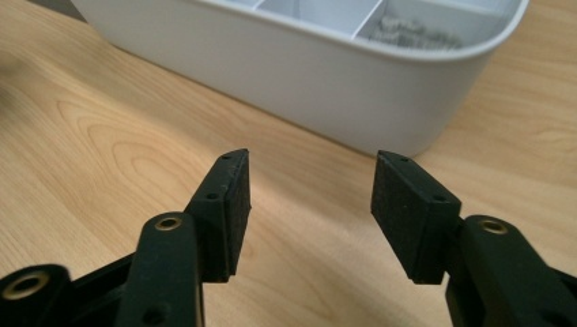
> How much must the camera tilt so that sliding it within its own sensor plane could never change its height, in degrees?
32
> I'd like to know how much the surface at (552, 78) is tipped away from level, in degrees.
0
